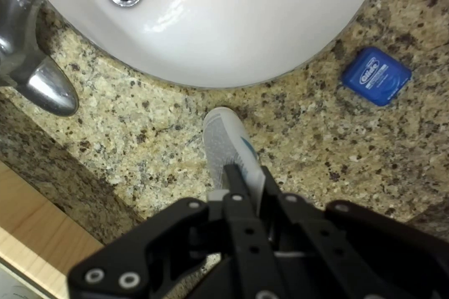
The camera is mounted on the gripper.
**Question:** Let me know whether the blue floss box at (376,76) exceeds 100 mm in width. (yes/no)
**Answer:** No

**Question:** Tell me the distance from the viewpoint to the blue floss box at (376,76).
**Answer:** ~284 mm

